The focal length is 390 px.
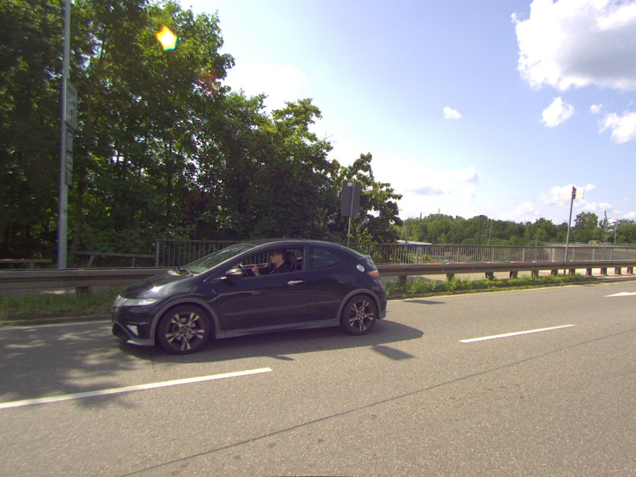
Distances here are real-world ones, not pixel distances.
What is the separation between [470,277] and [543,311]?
403 centimetres

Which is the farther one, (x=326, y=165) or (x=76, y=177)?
(x=326, y=165)

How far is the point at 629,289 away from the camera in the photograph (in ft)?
40.9

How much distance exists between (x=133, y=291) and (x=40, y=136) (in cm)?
557

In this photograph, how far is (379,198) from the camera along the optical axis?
17.0 m

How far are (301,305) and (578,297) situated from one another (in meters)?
8.79

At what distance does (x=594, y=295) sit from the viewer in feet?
35.5

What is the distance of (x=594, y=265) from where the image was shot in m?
20.0

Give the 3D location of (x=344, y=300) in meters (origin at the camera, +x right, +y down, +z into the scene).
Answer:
(0.40, 0.91, 6.01)

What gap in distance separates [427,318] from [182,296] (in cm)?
452

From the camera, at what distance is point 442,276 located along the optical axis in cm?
1334

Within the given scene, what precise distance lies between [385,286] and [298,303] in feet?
5.00

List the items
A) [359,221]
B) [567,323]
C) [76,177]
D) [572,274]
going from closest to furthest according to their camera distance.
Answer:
[567,323], [76,177], [572,274], [359,221]

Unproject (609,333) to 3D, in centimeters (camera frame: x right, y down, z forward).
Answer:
(485, 151, 652)

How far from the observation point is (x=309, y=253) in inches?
248

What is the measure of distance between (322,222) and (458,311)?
435 inches

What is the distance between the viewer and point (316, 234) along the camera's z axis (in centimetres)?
1580

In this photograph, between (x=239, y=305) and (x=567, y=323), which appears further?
(x=567, y=323)

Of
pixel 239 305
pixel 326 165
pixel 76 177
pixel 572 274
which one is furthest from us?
pixel 572 274

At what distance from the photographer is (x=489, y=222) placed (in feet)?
163

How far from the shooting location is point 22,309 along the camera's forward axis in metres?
6.56

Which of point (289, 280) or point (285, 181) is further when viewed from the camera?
point (285, 181)

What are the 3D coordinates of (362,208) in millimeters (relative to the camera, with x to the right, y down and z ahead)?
(2225, -1421, 19615)
